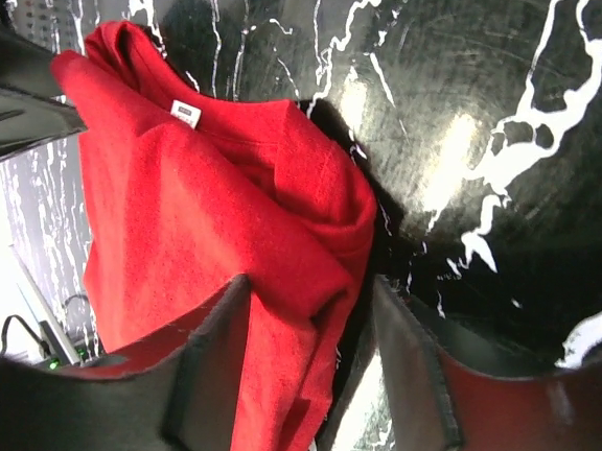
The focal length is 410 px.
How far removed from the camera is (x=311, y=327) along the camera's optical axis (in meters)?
0.142

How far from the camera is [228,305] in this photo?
11.1 centimetres

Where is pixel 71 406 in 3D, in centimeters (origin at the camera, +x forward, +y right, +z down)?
(4.5, -2.5, 2.0)

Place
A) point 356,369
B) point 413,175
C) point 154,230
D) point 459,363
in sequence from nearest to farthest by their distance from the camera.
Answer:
point 459,363 < point 413,175 < point 356,369 < point 154,230

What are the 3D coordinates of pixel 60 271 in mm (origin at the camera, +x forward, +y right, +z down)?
(526, -305, 59)

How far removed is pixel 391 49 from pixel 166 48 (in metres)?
0.144

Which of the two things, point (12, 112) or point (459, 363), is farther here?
point (12, 112)

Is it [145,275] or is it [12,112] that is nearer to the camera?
[145,275]

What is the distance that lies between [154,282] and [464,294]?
0.145 meters

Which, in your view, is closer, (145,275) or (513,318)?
(513,318)

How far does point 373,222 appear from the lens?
14.7cm

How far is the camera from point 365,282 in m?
0.157

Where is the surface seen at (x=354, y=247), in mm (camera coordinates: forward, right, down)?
(142, 19, 8)

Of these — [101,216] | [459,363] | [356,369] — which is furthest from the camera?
[101,216]

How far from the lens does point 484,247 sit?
4.71 inches

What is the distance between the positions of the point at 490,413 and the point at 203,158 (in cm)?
14.9

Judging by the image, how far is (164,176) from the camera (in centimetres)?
18.6

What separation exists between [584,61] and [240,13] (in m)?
0.133

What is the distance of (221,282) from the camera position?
16.6 centimetres

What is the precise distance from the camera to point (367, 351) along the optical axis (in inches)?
6.51

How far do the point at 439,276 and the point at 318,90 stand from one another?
0.080 m

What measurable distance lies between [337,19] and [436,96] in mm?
47

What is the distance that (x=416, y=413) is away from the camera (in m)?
0.083
